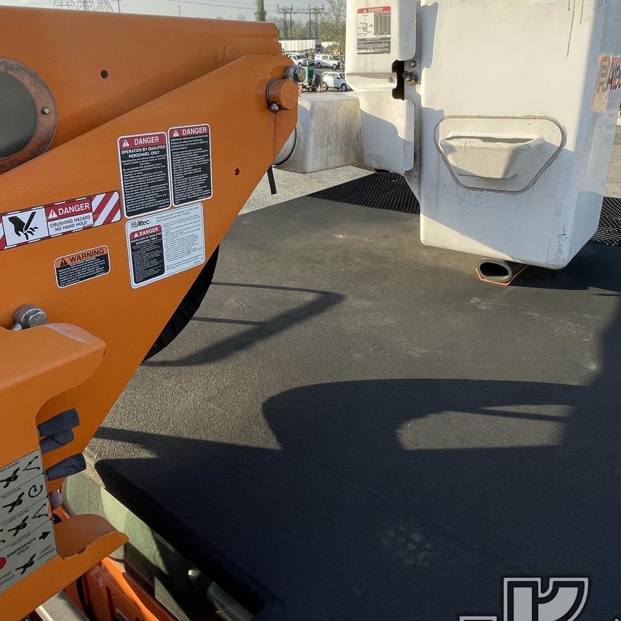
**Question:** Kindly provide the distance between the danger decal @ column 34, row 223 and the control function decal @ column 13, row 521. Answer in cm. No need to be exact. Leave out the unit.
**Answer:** 38

